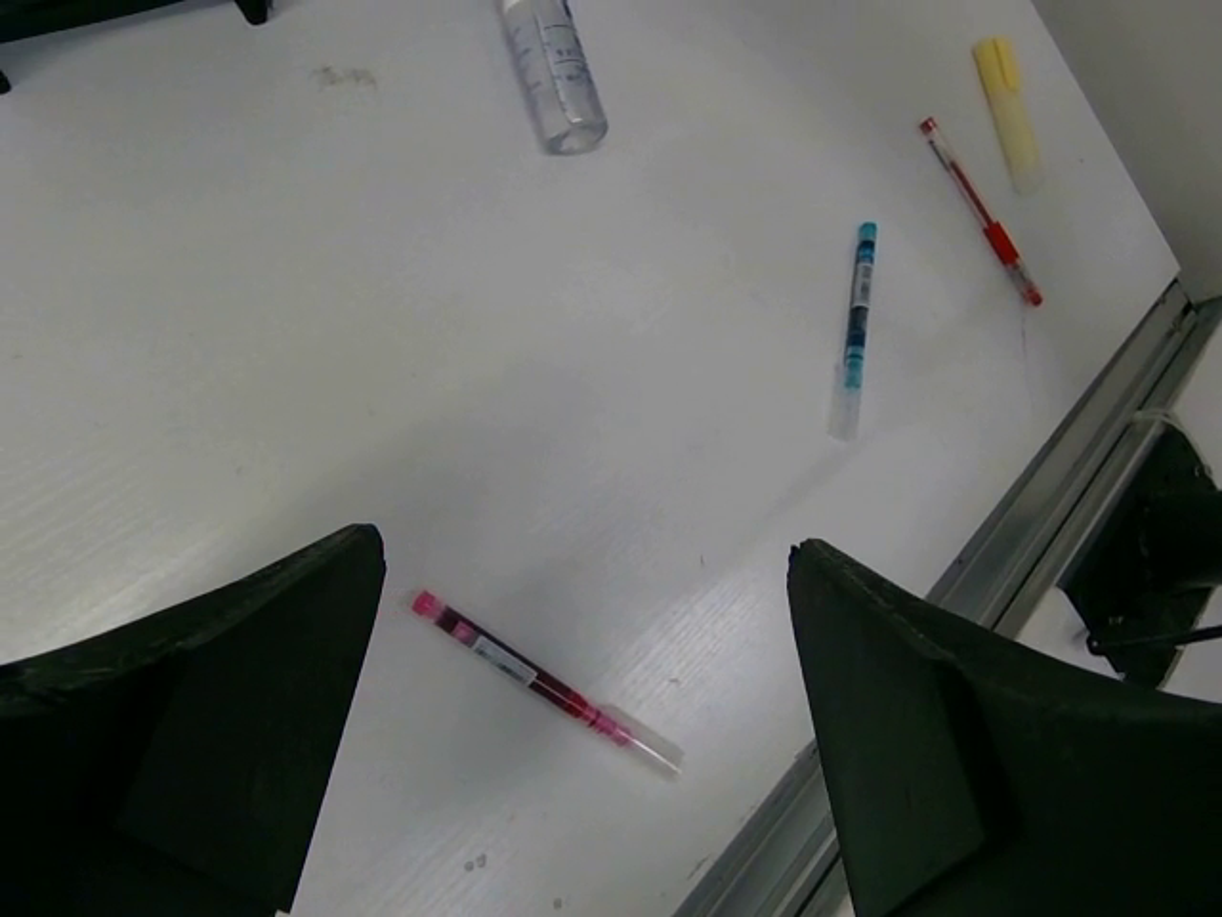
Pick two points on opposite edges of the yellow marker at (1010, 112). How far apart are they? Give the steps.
Physical span: about 11.4 cm
Opposite edges: (990, 39), (1033, 192)
Span in pixels = sqrt((1033 - 990)^2 + (192 - 39)^2) = 159 px
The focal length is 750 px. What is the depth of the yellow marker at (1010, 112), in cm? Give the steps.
Depth = focal length * physical span / span in pixels = 750 * 11.4 / 159 = 53.8 cm
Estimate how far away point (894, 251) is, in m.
0.471
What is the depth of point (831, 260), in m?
0.444
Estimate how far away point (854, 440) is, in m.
0.427
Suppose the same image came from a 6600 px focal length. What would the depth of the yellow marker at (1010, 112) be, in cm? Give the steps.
Depth = focal length * physical span / span in pixels = 6600 * 11.4 / 159 = 473.2 cm
